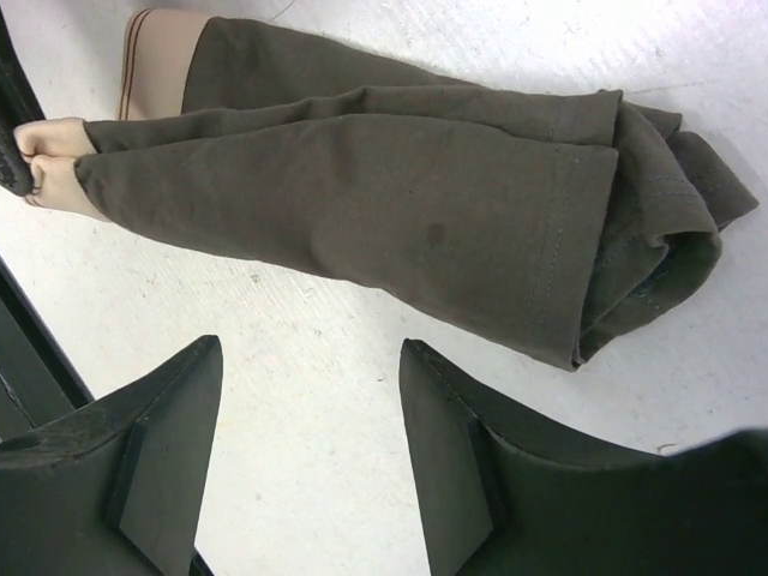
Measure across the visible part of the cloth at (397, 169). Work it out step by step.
Real size ≈ 21.0 cm
Opposite edges: (183, 102), (712, 268)
Size in pixels = √((712 − 183)² + (268 − 102)²) = 554 px
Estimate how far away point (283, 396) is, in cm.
28.7
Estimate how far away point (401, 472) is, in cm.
26.3
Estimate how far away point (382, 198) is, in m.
0.17
